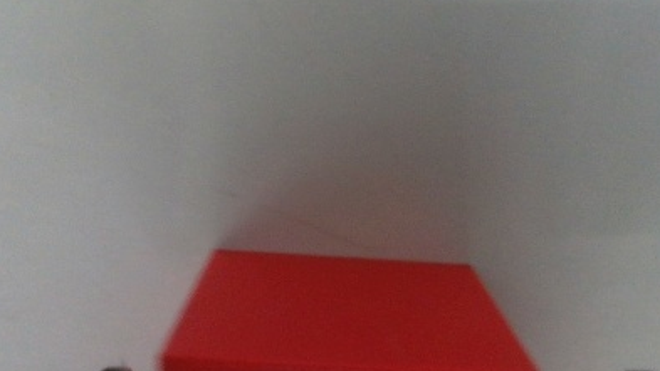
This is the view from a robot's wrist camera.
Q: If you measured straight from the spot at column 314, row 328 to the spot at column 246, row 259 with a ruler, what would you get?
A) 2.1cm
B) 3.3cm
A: B
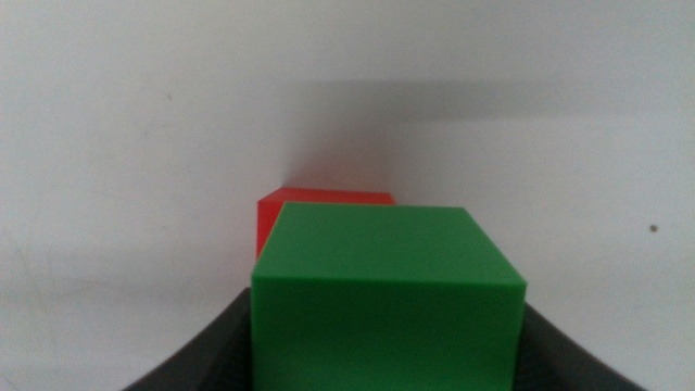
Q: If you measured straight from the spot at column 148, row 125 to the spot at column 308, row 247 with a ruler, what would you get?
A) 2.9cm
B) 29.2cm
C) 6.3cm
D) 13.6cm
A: D
